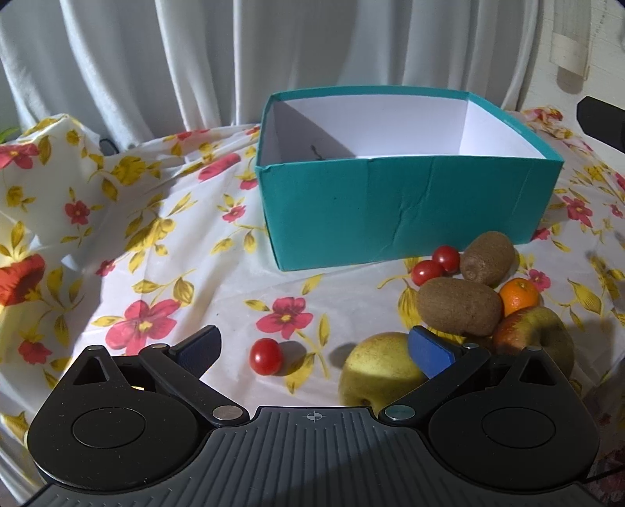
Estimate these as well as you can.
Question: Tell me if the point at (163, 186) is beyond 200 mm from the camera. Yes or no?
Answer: yes

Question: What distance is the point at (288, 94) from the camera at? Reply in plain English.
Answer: The image puts the point at (288, 94) at a depth of 333 mm.

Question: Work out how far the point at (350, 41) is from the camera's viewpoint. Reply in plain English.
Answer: From where the picture was taken, the point at (350, 41) is about 435 mm away.

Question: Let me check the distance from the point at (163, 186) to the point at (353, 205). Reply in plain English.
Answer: A straight line from the point at (163, 186) to the point at (353, 205) would be 322 mm long.

